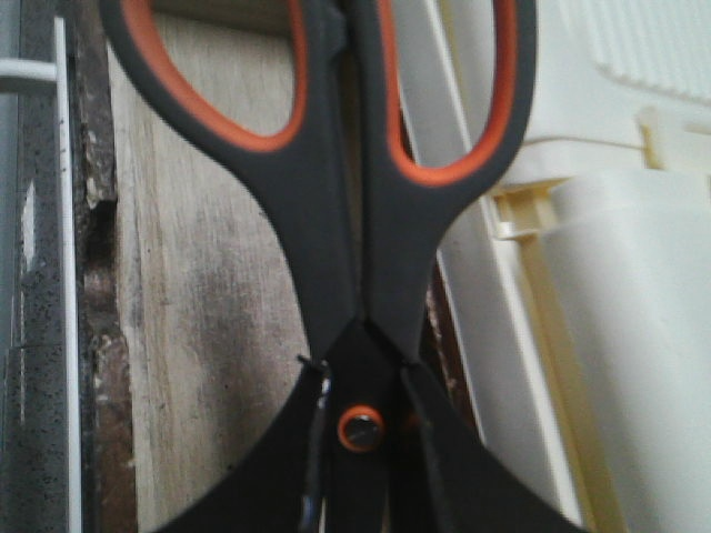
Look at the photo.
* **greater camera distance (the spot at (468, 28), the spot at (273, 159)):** The spot at (468, 28)
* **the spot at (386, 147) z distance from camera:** 10 centimetres
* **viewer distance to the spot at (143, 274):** 23 centimetres
